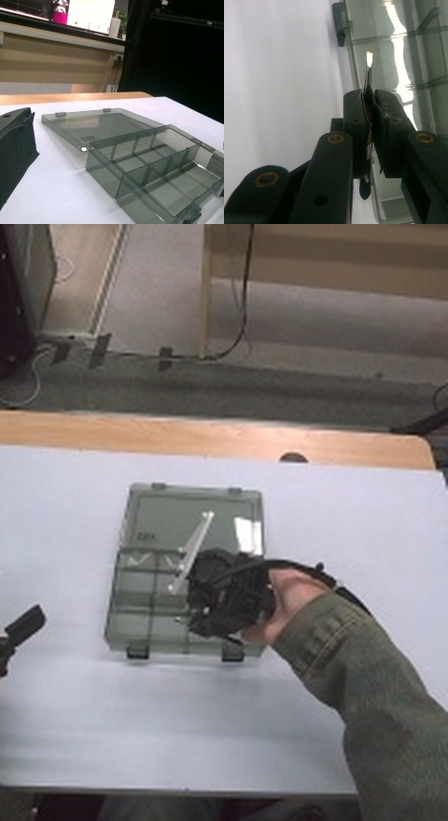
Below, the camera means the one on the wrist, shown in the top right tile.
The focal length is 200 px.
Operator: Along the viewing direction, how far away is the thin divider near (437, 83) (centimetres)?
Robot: 15.4 cm
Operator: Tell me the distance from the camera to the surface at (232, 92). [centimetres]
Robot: 19.6 cm
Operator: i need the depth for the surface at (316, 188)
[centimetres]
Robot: 5.6 cm
